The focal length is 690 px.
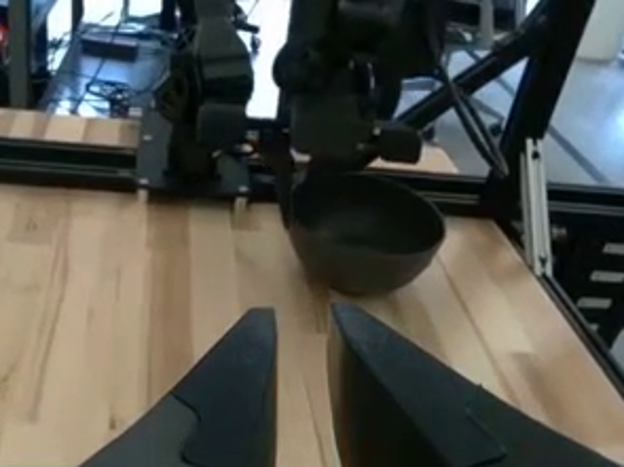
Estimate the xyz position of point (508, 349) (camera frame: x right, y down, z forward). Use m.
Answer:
(0.176, 0.105, 0.648)

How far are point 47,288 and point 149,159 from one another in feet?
0.76

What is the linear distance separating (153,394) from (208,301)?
0.12 metres

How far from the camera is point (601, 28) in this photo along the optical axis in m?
4.79

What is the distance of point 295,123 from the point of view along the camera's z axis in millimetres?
535

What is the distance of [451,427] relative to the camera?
0.223 feet

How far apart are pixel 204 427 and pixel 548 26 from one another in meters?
0.74

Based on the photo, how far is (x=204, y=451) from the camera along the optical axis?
6.1 centimetres

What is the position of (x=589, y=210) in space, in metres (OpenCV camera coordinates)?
(0.332, -0.029, 0.871)

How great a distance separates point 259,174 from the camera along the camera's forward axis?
2.662ft

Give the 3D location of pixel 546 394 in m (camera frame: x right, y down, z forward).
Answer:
(0.196, 0.136, 0.608)

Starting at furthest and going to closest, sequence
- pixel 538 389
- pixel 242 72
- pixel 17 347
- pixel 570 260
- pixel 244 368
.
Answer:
pixel 570 260 > pixel 242 72 > pixel 538 389 > pixel 17 347 > pixel 244 368

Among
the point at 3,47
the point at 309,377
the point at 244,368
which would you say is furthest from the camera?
the point at 3,47

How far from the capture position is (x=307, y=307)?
63.7 cm

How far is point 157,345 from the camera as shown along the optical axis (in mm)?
554

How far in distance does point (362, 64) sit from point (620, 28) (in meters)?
4.90

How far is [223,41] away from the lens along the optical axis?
669mm

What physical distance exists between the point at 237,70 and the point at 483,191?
1.167 ft

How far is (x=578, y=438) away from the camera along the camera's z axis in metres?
0.57

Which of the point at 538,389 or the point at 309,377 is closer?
the point at 309,377

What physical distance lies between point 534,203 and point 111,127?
51.5 cm

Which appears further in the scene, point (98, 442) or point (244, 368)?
point (98, 442)

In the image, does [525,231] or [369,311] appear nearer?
[369,311]
